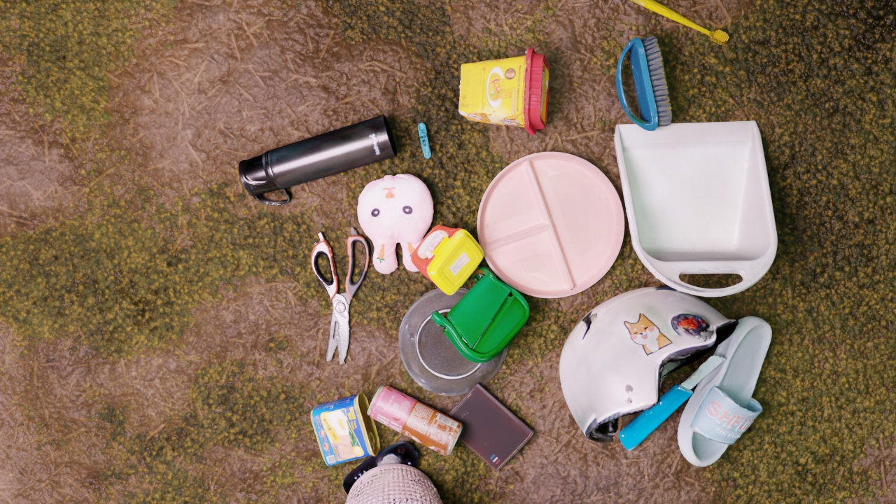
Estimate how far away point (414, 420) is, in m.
0.996
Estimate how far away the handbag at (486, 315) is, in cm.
99.7
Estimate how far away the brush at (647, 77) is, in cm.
98.3
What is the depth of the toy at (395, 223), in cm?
102.2
